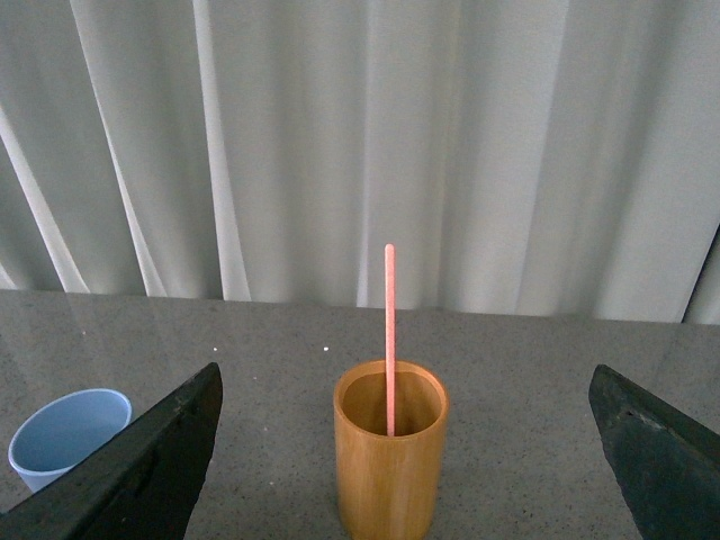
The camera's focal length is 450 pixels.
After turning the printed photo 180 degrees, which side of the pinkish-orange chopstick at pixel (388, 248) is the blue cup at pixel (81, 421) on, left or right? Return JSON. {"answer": "right"}
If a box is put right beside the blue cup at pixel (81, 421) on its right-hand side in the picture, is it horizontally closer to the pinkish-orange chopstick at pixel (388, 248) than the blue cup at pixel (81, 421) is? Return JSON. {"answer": "yes"}
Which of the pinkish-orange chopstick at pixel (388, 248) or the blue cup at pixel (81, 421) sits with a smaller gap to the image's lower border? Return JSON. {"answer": "the blue cup"}
